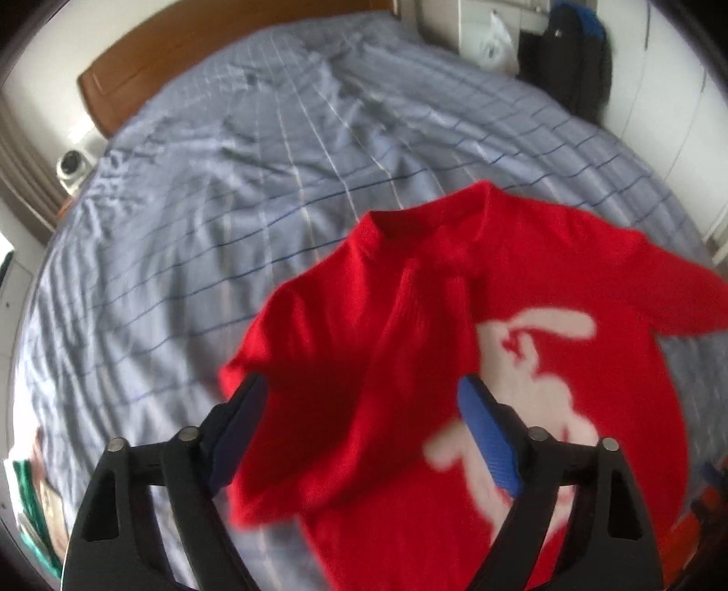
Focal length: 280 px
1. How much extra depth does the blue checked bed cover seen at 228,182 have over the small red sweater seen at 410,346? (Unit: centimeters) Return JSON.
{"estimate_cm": 15.5}
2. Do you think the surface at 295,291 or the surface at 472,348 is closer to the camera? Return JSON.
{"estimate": "surface at 472,348"}
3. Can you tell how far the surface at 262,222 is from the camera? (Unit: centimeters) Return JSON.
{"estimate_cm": 28.7}
